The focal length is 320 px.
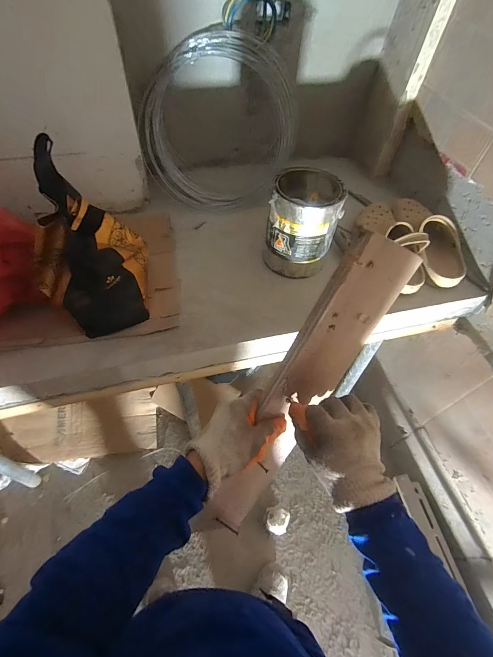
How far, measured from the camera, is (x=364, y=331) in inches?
15.83

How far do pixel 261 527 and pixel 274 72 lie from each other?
1.448 meters

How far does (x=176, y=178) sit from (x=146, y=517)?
0.934 metres

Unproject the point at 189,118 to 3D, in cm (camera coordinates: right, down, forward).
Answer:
(-16.9, -62.3, 95.5)

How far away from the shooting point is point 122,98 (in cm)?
71.8

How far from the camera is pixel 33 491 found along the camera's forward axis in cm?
124.6

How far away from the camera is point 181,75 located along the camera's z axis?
0.864 meters

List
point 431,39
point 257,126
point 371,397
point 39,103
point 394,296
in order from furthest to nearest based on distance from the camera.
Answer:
point 371,397 → point 257,126 → point 431,39 → point 39,103 → point 394,296

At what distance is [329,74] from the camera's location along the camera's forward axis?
37.39 inches

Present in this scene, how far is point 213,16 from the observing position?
2.591 ft

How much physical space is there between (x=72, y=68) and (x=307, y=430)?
0.835m

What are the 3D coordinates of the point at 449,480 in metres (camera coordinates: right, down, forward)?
(0.667, 0.499, 1.054)

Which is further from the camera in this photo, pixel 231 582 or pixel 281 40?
pixel 231 582

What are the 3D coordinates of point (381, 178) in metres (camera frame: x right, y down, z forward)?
(0.461, -0.512, 1.098)

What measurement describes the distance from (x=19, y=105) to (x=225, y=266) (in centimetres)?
55.0

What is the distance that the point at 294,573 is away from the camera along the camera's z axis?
3.719 feet

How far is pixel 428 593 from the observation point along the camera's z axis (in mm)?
304

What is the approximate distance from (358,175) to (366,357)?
2.092 ft

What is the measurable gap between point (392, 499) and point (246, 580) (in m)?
1.050

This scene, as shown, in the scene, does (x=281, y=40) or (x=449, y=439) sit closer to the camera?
(x=281, y=40)

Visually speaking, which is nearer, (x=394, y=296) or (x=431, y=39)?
(x=394, y=296)

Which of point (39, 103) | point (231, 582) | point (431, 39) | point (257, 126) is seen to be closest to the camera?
point (39, 103)

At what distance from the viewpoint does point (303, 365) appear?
39.3 centimetres
